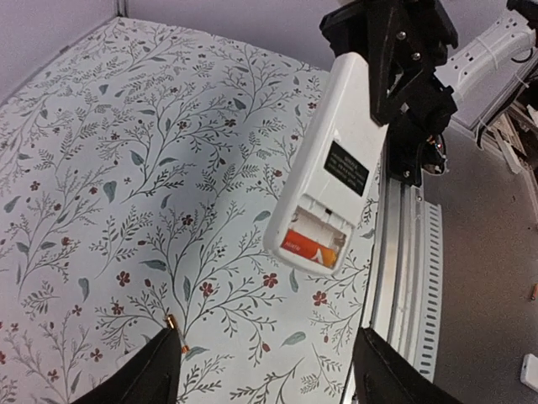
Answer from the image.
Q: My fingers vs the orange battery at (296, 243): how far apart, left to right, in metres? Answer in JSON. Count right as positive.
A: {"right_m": 0.014}
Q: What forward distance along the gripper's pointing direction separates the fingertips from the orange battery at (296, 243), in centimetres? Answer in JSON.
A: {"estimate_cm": 5.7}
